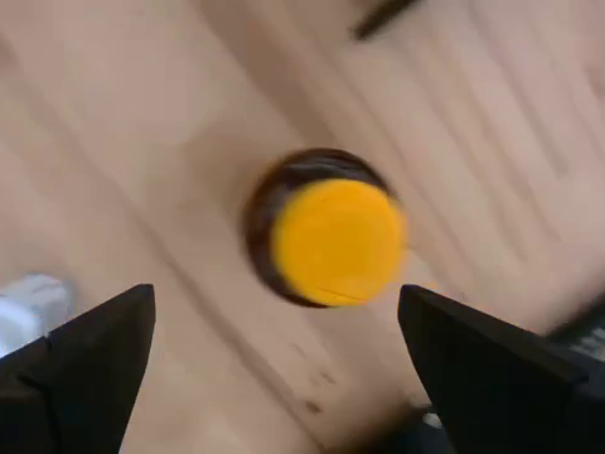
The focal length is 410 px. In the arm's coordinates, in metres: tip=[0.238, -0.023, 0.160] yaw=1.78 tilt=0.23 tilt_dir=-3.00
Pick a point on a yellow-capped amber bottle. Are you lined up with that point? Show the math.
Yellow-capped amber bottle: pixel (337, 244)
Spot straight below the gripper: (253, 223)
Offset right in the picture ≈ 0.023 m
Offset up in the picture ≈ 0.008 m (measured parallel to the ground, though from here the point appears below the landing spot)
Picture right, in the arm's axes = (cos(yaw), sin(yaw)) = (cos(1.78), sin(1.78)) = (-0.208, 0.978)
Picture up, in the arm's axes = (-sin(yaw), cos(yaw)) = (-0.978, -0.208)
Move = offset right × picture right + offset up × picture up = 0.023 × (-0.208, 0.978) + 0.008 × (-0.978, -0.208) = (-0.013, 0.021) m
Target = tip + move = (0.238, -0.023) + (-0.013, 0.021) = (0.225, -0.002) m
Distance to move = √((-0.013)² + 0.021²) = 0.025 m
Lined up (within 0.02 m)? 0.025 ≥ 0.02, so no
